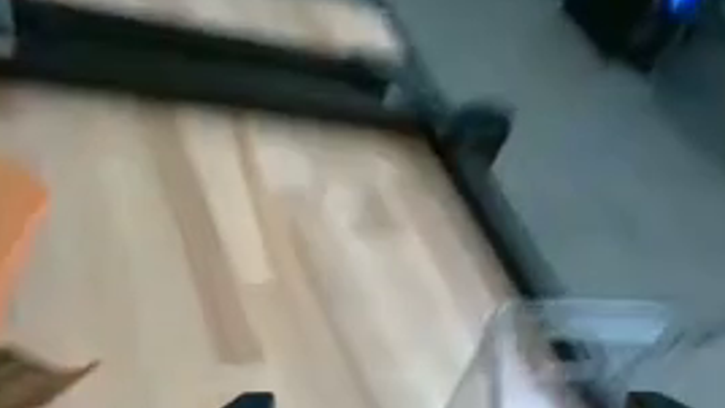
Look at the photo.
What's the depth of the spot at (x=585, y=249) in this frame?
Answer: The range from the camera to the spot at (x=585, y=249) is 233.2 centimeters.
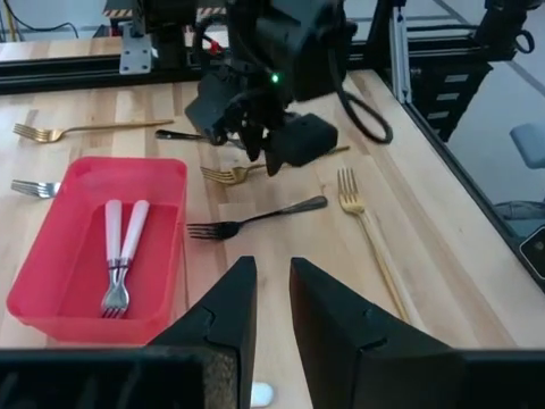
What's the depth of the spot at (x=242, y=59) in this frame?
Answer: The range from the camera to the spot at (x=242, y=59) is 34.8 centimeters.
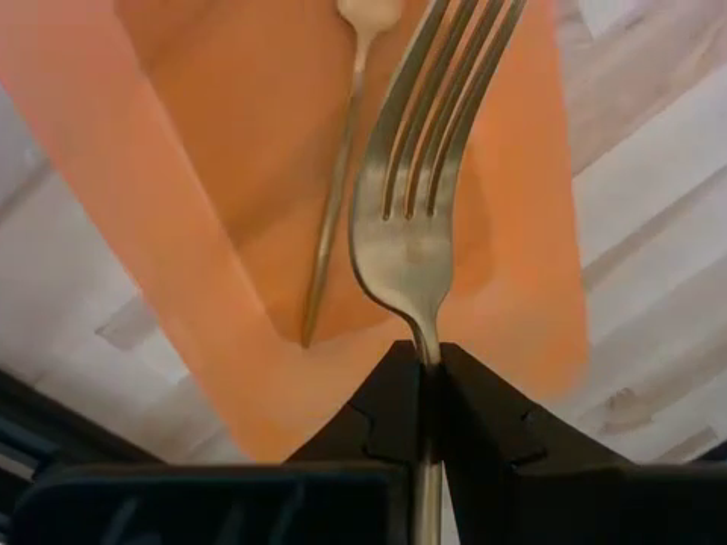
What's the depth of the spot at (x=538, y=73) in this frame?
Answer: The range from the camera to the spot at (x=538, y=73) is 18.6 centimeters.
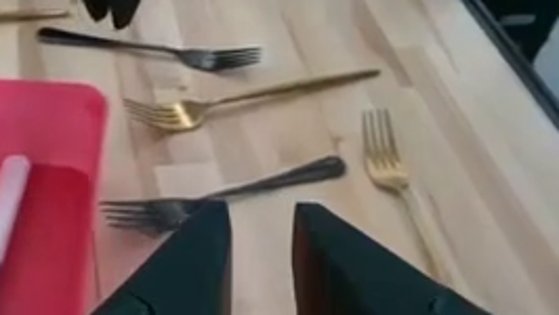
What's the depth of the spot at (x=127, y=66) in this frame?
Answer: The range from the camera to the spot at (x=127, y=66) is 51.6 centimeters.
